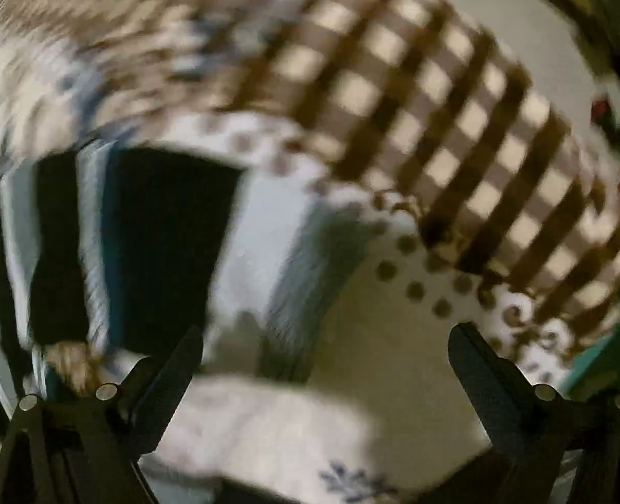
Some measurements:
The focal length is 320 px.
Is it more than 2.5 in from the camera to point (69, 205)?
Yes
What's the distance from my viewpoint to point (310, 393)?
15.5 cm
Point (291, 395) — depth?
15.6 cm
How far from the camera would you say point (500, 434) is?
6.4 cm
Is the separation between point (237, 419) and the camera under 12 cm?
No
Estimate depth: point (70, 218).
13.7 cm
